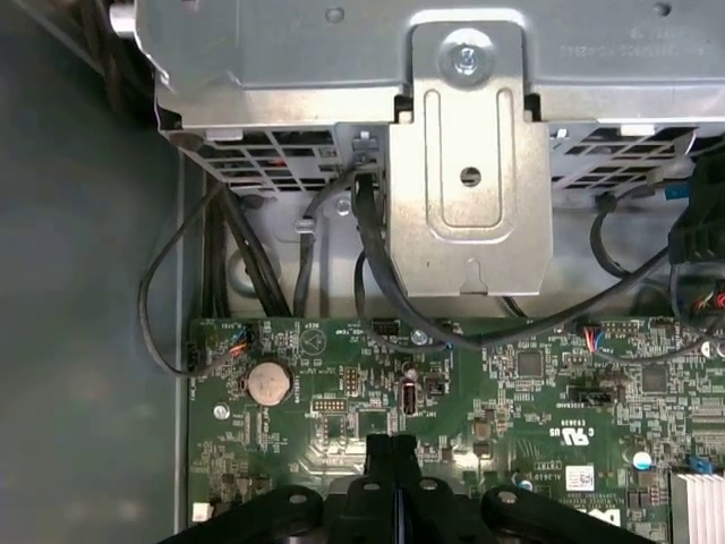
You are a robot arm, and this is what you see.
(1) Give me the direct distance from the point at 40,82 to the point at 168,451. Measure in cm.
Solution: About 15.3 centimetres.
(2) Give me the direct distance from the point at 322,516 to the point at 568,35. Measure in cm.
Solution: About 15.2 centimetres.
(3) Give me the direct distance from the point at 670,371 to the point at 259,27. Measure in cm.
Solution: About 22.6 centimetres.
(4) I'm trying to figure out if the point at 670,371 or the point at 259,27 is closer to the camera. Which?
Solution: The point at 259,27.
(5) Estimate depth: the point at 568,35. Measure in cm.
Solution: About 13.6 centimetres.
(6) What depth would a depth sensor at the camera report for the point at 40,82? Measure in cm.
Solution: About 12.2 centimetres.
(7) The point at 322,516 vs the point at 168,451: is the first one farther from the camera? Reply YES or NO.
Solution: NO.
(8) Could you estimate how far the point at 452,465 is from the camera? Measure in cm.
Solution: About 20.9 centimetres.
